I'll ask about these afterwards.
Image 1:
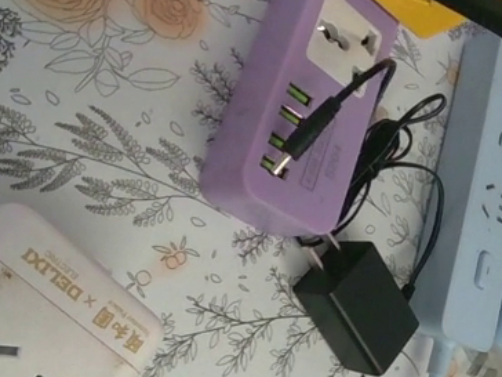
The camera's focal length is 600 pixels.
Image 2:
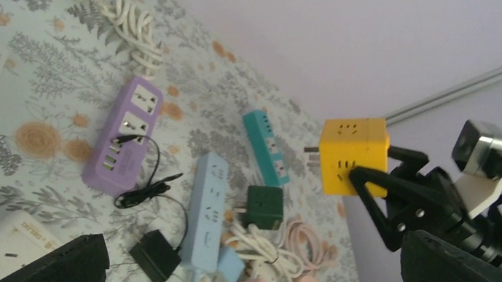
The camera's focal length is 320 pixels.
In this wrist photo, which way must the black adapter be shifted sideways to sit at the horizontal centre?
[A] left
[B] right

B

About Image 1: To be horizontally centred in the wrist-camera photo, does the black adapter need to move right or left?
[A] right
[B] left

B

